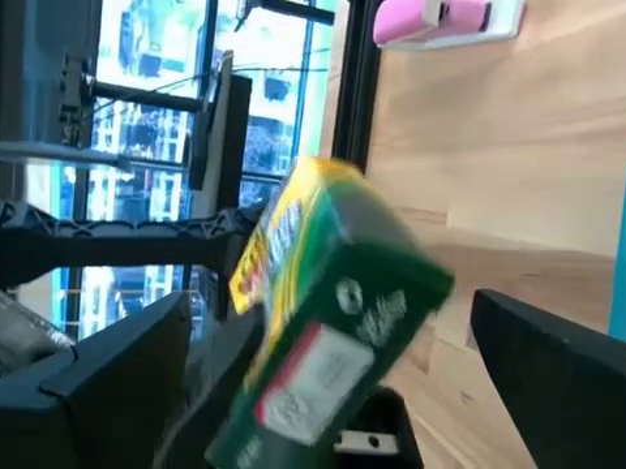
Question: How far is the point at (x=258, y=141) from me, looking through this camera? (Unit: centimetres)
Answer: 333.5cm

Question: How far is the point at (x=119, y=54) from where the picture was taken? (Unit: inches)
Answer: 117.1in

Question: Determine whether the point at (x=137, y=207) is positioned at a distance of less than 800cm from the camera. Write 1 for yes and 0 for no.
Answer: 1

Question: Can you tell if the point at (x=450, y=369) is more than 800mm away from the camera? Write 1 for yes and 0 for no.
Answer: 0

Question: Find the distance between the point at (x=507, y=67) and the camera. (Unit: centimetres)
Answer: 31.7cm

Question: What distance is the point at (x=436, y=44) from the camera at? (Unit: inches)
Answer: 15.4in

